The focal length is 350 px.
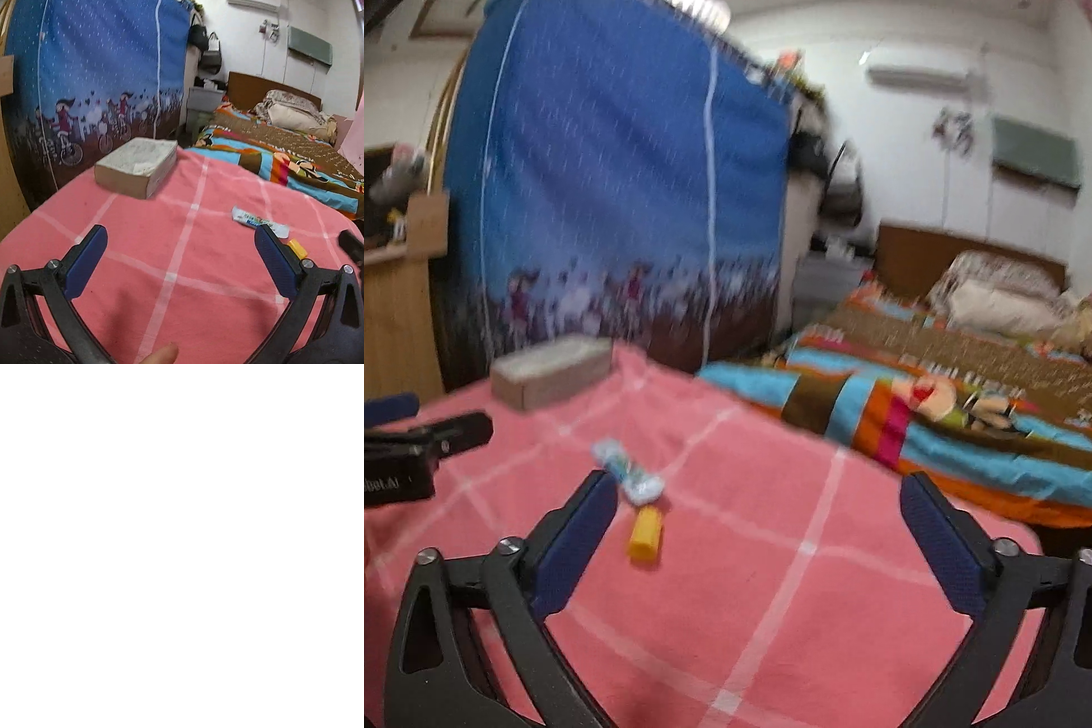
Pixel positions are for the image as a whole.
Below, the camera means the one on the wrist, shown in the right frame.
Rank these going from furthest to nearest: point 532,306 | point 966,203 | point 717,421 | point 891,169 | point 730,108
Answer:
point 891,169
point 966,203
point 730,108
point 532,306
point 717,421

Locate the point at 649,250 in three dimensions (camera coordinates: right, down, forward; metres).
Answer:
(-0.233, -0.326, 0.947)

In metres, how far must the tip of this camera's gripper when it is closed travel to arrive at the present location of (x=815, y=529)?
0.087

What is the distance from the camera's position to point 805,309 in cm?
208.1

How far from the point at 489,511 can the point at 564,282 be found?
69.9 cm

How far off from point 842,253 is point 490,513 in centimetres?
216.4

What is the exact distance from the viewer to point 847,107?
6.444ft

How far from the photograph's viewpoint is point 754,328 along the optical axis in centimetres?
165.8

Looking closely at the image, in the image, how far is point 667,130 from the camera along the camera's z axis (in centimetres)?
87.5

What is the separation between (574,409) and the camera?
0.972ft

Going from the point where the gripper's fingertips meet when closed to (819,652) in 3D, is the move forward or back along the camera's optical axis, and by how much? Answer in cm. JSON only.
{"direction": "back", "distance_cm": 2.3}

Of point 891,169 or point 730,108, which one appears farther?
point 891,169

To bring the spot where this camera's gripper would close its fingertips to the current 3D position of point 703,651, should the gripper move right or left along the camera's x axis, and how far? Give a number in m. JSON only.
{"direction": "left", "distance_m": 0.024}

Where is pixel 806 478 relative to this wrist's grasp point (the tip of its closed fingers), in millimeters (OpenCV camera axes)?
(42, 38, 95)

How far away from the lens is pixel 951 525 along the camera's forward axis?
68 mm

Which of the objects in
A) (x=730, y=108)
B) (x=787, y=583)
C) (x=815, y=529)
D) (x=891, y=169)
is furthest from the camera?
(x=891, y=169)

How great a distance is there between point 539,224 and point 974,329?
5.939 feet

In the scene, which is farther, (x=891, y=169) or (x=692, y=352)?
(x=891, y=169)

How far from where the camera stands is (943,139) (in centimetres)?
167.4

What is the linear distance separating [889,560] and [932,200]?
250.0 cm

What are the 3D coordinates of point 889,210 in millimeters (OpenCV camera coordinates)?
(1114, -1104, 2069)

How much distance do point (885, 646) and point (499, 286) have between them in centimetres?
83.8

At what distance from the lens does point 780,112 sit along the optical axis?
1.422 meters

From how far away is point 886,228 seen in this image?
6.707ft

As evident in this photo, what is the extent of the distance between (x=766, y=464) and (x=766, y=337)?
5.213 ft

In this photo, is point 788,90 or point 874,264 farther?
point 874,264

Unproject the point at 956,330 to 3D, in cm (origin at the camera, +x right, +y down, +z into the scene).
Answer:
(106.1, -16.1, 134.4)
